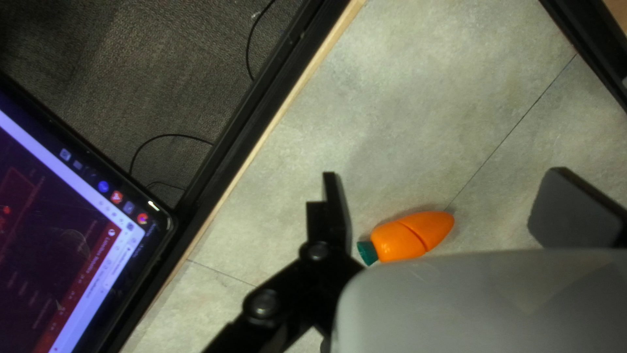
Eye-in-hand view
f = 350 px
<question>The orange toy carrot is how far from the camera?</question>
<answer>The depth is 27 cm.</answer>
